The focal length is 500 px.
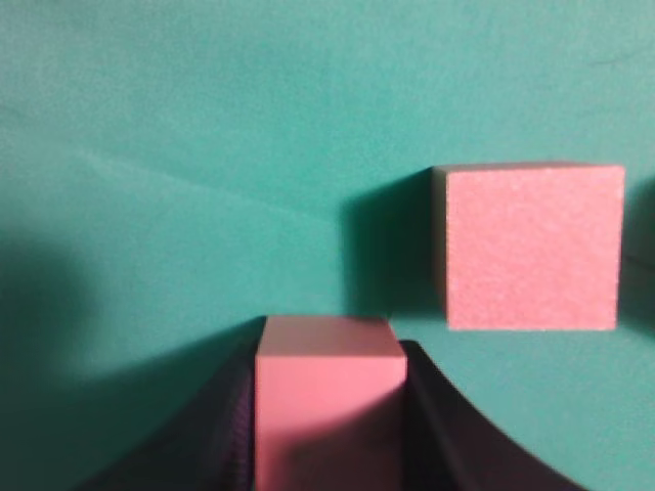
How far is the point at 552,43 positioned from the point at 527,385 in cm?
8.5

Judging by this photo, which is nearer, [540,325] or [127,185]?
[540,325]

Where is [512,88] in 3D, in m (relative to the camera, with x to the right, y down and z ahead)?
(0.043, -0.033, 0.120)

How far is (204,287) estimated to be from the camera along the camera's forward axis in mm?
138

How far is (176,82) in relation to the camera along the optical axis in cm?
13.1

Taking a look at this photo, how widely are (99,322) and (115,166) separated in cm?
4.5

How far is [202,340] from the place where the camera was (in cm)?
14.0

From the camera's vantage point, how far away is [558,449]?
0.13 meters

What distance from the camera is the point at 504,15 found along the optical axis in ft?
0.39

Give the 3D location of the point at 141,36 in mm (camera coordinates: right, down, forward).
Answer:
(-48, -49, 130)

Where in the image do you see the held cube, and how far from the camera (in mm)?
(328,408), 102 mm

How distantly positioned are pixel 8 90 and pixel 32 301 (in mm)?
59

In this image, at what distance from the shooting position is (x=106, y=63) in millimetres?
132

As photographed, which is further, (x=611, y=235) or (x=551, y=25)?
(x=551, y=25)

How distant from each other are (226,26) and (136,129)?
0.04 meters

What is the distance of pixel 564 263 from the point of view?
9.7cm

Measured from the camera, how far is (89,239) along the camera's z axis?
5.53 inches

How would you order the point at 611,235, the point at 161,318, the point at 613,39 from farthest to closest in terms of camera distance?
1. the point at 161,318
2. the point at 613,39
3. the point at 611,235
